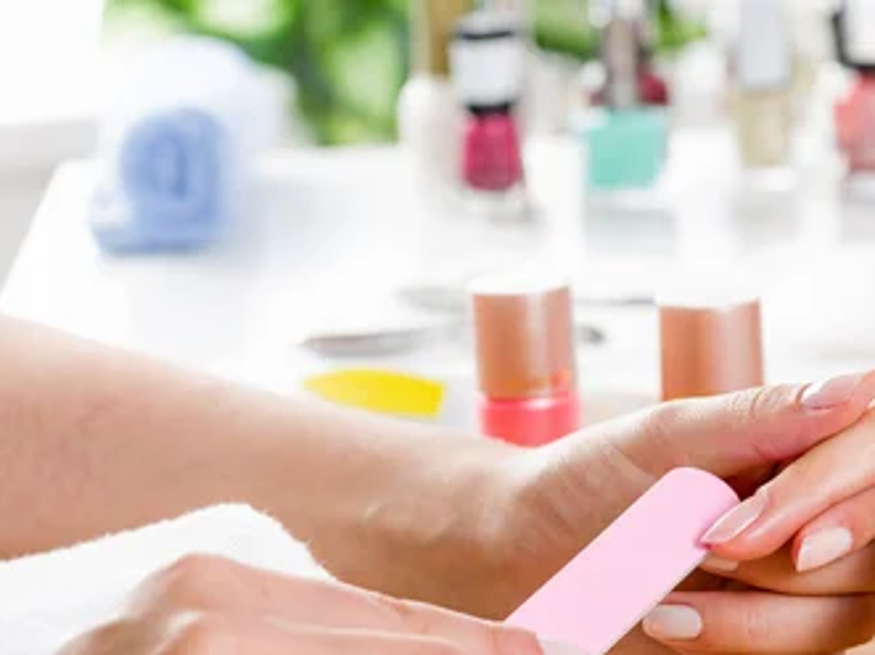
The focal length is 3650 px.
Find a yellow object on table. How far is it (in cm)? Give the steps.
Position in the image: (379, 392)
Endpoints: (305, 381), (442, 400)
Span in pixels = √((442 − 305)² + (400 − 381)²) = 138 px
Physical span ≈ 4.4 cm
Distance from the camera = focal length × physical span ÷ span in pixels = 3650 × 4.4 ÷ 138 = 116.4 cm
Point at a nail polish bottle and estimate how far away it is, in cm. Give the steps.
Position in the image: (490, 109)
Endpoints: (485, 11), (498, 212)
Span in pixels = √((498 − 485)² + (212 − 11)²) = 201 px
Physical span ≈ 8.0 cm
Distance from the camera = focal length × physical span ÷ span in pixels = 3650 × 8.0 ÷ 201 = 145.3 cm
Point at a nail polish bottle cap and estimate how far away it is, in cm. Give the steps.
Position in the image: (522, 334)
Endpoints: (516, 270), (530, 397)
Span in pixels = √((530 − 516)² + (397 − 270)²) = 128 px
Physical span ≈ 3.9 cm
Distance from the camera = focal length × physical span ÷ span in pixels = 3650 × 3.9 ÷ 128 = 111.2 cm
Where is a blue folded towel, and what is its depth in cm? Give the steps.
Position in the image: (175, 149)
Endpoints: (136, 252), (215, 40)
Span in pixels = √((215 − 136)² + (252 − 40)²) = 226 px
Physical span ≈ 8.7 cm
Distance from the camera = focal length × physical span ÷ span in pixels = 3650 × 8.7 ÷ 226 = 140.5 cm
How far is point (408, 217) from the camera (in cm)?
147.0
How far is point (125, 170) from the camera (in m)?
1.395
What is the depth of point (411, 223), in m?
1.459
